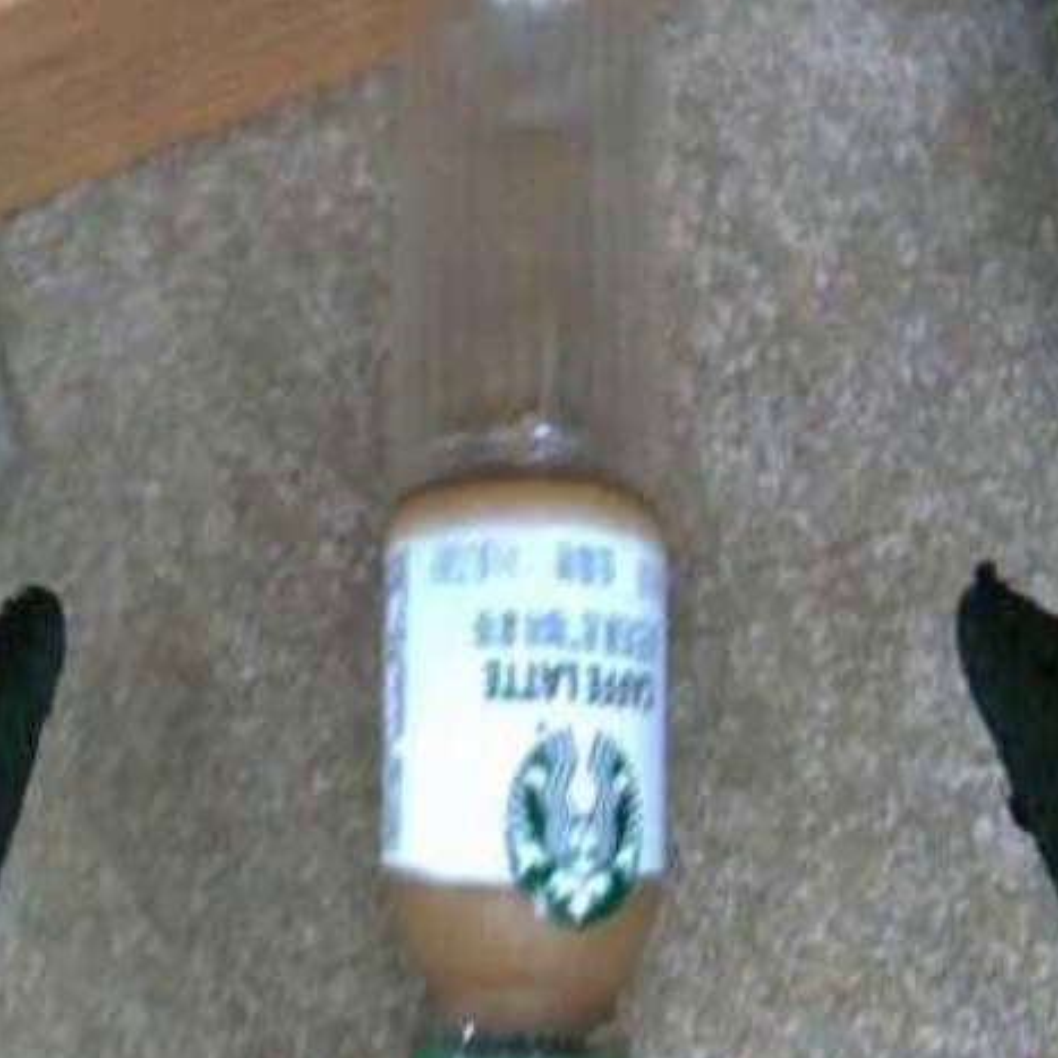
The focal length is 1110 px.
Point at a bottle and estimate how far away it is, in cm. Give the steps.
Position in the image: (529, 556)
Edges: (386, 579), (667, 579)
Size in the image = 667 - 386 = 281 px
Actual size ≈ 5.0 cm
Distance = focal length · actual size / size in the image = 1110 · 5.0 / 281 = 19.8 cm
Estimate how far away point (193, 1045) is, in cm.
22.8
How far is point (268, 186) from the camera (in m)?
0.250
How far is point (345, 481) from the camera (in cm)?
24.2
